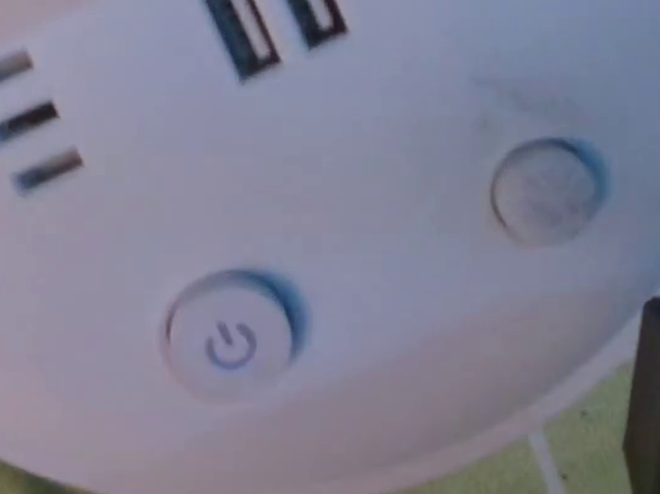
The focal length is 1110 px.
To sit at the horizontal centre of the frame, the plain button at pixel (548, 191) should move left.
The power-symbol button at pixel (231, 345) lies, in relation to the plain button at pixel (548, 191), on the left side of it in the image.
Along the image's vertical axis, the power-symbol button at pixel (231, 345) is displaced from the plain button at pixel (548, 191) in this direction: down.
